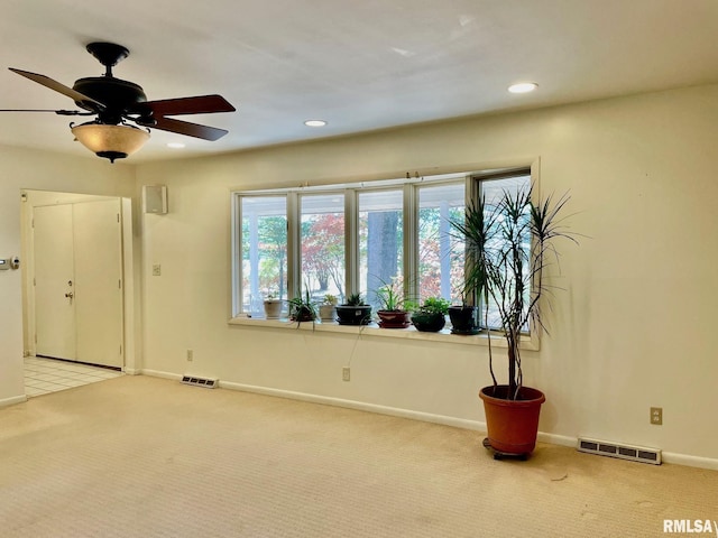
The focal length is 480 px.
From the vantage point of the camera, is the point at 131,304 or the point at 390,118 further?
the point at 131,304

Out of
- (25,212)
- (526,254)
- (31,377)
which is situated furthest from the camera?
(25,212)

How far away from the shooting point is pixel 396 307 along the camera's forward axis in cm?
409

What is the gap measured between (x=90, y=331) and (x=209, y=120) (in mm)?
3541

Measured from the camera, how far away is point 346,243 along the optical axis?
436cm

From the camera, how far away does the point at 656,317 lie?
2.98 metres

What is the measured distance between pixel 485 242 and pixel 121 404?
3.37m

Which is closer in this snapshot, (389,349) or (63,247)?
(389,349)

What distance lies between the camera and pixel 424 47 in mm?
2305

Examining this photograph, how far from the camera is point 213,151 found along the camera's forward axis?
4.60 m

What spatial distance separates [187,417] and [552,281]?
2.95m

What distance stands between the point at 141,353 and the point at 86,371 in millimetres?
783

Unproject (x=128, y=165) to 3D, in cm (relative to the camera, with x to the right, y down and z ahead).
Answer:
(-249, -112, 518)

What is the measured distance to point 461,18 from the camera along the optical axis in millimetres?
2021

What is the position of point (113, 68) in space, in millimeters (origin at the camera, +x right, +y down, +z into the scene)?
(-1289, -1053, 2523)

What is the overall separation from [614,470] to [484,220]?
5.83ft

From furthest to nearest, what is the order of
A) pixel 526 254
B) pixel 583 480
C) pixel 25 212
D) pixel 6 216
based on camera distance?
1. pixel 25 212
2. pixel 6 216
3. pixel 526 254
4. pixel 583 480

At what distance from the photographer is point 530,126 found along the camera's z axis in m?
3.34

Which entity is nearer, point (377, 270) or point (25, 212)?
point (377, 270)

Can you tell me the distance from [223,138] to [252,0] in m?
2.31

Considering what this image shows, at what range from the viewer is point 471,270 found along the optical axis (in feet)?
11.2

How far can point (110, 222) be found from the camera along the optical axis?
5.42 metres

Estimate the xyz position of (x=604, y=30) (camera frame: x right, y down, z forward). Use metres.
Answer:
(1.08, -1.05, 2.12)
